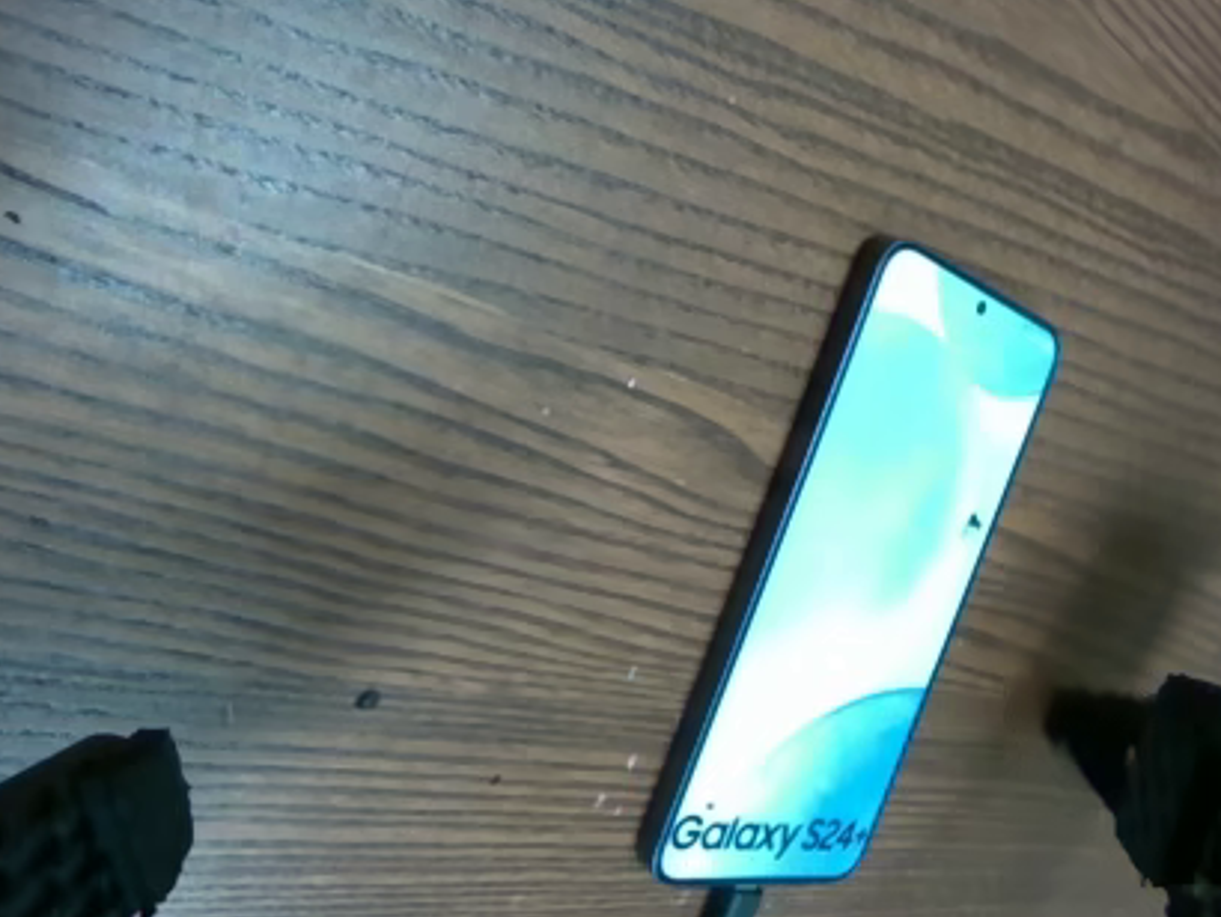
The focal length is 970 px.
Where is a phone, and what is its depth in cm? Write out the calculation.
Location: (930, 379)
Opposite edges: (736, 881), (969, 278)
Size in pixels = √((969 − 736)² + (881 − 278)²) = 646 px
True size ≈ 15.5 cm
Depth = focal length × true size ÷ size in pixels = 970 × 15.5 ÷ 646 = 23.3 cm
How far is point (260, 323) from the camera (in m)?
0.15
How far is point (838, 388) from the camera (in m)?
0.21
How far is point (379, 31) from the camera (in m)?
0.15
